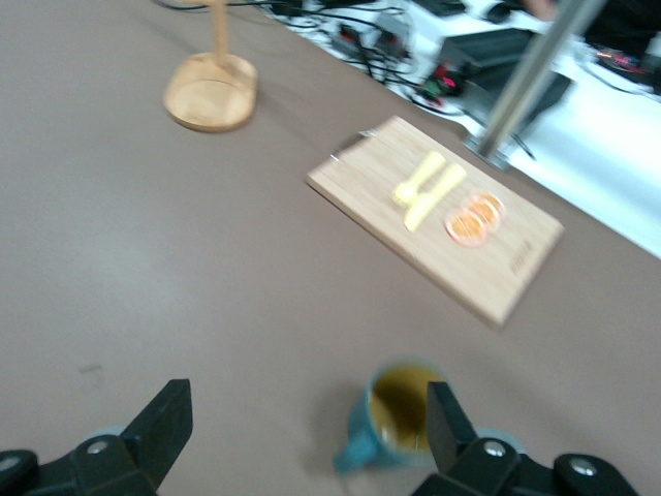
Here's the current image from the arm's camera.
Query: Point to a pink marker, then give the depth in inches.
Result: No pink marker in this image
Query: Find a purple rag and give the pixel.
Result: No purple rag in view
